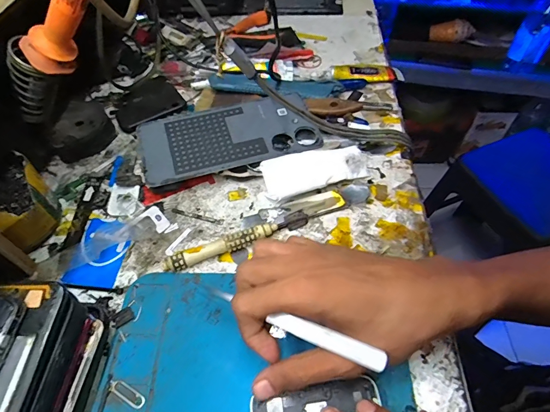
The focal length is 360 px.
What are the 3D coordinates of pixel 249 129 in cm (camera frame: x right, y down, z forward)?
(-2.4, -7.3, 34.5)

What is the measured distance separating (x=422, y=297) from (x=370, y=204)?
12.9cm

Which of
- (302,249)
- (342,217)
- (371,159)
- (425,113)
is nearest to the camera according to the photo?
(302,249)

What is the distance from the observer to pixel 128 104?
407 millimetres

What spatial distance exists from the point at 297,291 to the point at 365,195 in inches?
5.90

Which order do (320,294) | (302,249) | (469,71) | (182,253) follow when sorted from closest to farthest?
(320,294)
(302,249)
(182,253)
(469,71)

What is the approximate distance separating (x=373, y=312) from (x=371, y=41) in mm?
409

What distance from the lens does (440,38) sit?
117.3 cm

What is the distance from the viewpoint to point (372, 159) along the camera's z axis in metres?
0.350

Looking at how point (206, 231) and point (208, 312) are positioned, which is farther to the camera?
point (206, 231)

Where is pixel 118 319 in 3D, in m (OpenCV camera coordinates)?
(-0.113, 0.082, 0.261)

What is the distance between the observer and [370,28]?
50.7 cm

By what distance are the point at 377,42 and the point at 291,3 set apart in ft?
0.517

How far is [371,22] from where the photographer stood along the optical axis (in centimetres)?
51.4

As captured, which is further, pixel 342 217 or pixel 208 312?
pixel 342 217

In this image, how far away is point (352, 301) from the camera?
19.9cm

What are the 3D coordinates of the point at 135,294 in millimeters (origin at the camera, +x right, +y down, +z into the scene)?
(-105, 66, 272)

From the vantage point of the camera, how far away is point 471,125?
1.337 m

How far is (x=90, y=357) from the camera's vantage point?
0.709 feet

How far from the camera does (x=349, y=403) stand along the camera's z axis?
0.714 ft

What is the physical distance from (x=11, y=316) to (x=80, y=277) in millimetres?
101

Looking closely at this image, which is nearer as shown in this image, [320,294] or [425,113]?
[320,294]

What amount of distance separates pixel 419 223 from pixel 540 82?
41.76 inches
